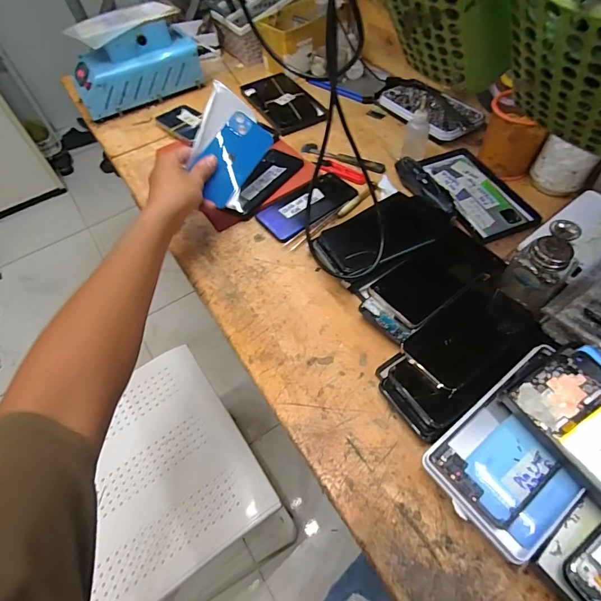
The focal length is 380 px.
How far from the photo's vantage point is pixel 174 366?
2.463ft

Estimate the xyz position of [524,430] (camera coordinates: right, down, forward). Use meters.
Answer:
(0.207, 0.120, 0.350)

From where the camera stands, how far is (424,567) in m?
0.321

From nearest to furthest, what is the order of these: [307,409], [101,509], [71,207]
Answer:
[307,409] → [101,509] → [71,207]

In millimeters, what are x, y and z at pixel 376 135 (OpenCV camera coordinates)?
(133, -288, 661)

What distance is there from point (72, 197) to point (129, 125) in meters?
1.148

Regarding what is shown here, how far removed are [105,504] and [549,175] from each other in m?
0.850

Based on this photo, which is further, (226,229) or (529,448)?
(226,229)

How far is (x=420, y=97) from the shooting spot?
66.4cm

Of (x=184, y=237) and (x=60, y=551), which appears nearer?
(x=60, y=551)

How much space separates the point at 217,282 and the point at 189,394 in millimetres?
307

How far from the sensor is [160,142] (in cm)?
69.2

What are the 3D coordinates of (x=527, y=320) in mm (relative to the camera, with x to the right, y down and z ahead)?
(253, 23, 423)

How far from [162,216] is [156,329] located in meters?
0.947

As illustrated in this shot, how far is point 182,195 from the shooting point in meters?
0.451

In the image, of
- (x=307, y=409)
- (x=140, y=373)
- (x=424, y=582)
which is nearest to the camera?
(x=424, y=582)

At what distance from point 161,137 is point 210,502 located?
648mm

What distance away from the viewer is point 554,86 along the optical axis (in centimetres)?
21.2

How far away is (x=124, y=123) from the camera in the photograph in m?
0.730

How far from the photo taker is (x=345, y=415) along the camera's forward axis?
15.72 inches

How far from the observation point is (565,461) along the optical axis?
12.64 inches

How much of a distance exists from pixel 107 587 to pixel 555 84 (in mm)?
776
